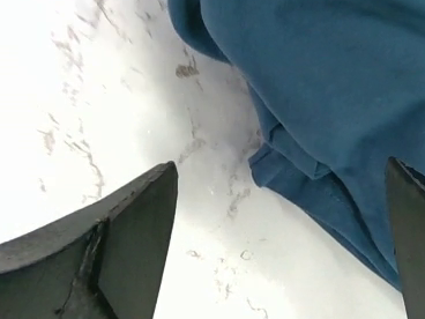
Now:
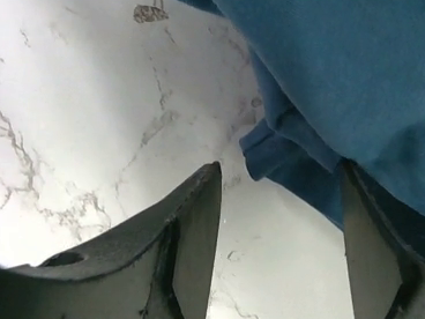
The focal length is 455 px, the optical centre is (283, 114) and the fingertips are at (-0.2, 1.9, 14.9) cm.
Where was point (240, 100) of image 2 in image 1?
[249, 131]
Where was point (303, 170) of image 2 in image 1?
[295, 180]
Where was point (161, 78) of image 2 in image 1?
[193, 115]
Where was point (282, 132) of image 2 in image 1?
[274, 145]
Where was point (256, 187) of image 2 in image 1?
[261, 196]
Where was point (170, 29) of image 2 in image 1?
[200, 81]
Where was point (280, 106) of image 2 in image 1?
[270, 124]
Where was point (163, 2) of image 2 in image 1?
[195, 63]
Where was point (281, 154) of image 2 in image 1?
[277, 166]
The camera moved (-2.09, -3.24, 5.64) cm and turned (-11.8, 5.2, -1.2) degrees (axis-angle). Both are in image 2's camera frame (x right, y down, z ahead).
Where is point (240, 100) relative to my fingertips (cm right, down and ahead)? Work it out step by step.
Same point in image 1: (249, 131)
Lens distortion: small
Without the rotation = (249, 131) rotated by (11.8, -5.2, 1.2) degrees = (207, 35)
Disparity in y = 35 - 100 = -65 px
Pixels from centre = 35 - 114 = -79 px
Depth = (focal length * move down - pixels from centre * move ahead) / disparity = (455 * (-3.24) - (-79) * 5.64) / (-65) = (-1474.2 - (-445.56)) / (-65) = -1028.64 / (-65) = 15.8 cm
Right of the camera = (x - centre x) * depth / focal length = (240 - 283) * 15.8 / 455 = -1.5 cm
Down from the camera = (y - centre y) * depth / focal length = (100 - 114) * 15.8 / 455 = -0.5 cm
Offset = (right, down, depth) - fingertips = (-1.5, -0.5, 15.8) - (-0.2, 1.9, 14.9) = (-1.3, -2.4, 0.9) cm
Between the fingers? no
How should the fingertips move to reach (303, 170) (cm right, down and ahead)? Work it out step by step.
Same point in image 1: (295, 180)
Lens distortion: small
Without the rotation = (295, 180) rotated by (11.8, -5.2, 1.2) degrees = (253, 86)
Disparity in y = 86 - 170 = -84 px
Pixels from centre = 86 - 114 = -28 px
Depth = (focal length * move down - pixels from centre * move ahead) / disparity = (455 * (-3.24) - (-28) * 5.64) / (-84) = (-1474.2 - (-157.92)) / (-84) = -1316.28 / (-84) = 15.7 cm
Right of the camera = (x - centre x) * depth / focal length = (303 - 283) * 15.7 / 455 = 0.7 cm
Down from the camera = (y - centre y) * depth / focal length = (170 - 114) * 15.7 / 455 = 1.9 cm
Offset = (right, down, depth) - fingertips = (0.7, 1.9, 15.7) - (-0.2, 1.9, 14.9) = (0.9, 0.0, 0.8) cm
Between the fingers? yes
